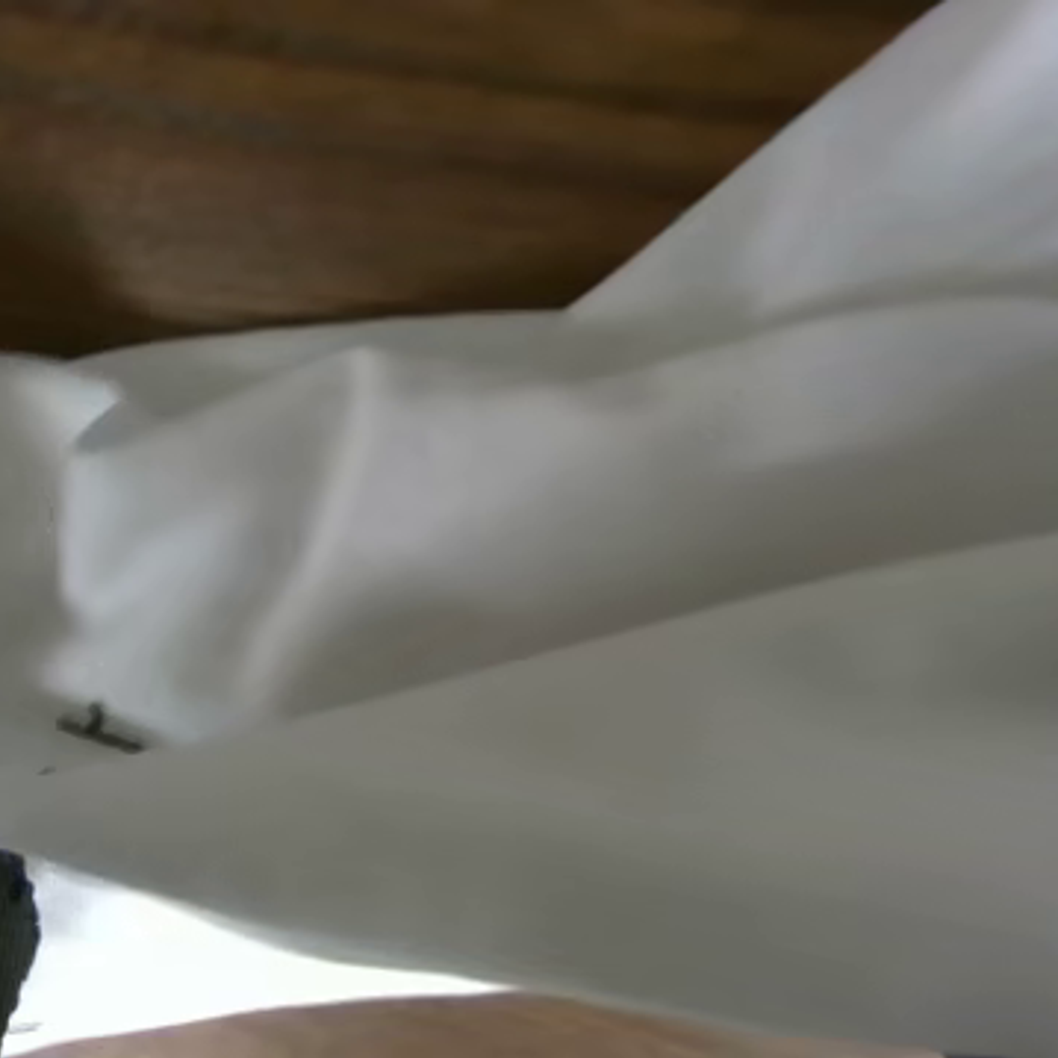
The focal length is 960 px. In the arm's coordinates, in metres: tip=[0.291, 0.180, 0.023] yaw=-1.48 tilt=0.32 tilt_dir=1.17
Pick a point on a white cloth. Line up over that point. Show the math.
White cloth: pixel (747, 646)
Going straight down, the gripper lands at: (522, 770)
Offset right in the picture ≈ 0.025 m
Offset up in the picture ≈ 0.016 m
Picture right, in the arm's axes = (cos(yaw), sin(yaw)) = (cos(-1.48), sin(-1.48)) = (0.091, -0.996)
Picture up, in the arm's axes = (-sin(yaw), cos(yaw)) = (0.996, 0.091)
Move = offset right × picture right + offset up × picture up = 0.025 × (0.091, -0.996) + 0.016 × (0.996, 0.091) = (0.018, -0.023) m
Target = tip + move = (0.291, 0.180) + (0.018, -0.023) = (0.309, 0.157) m
Length of the move = √(0.018² + (-0.023)²) = 0.029 m
Lined up already (within 0.02 m)? 0.029 ≥ 0.02, so no
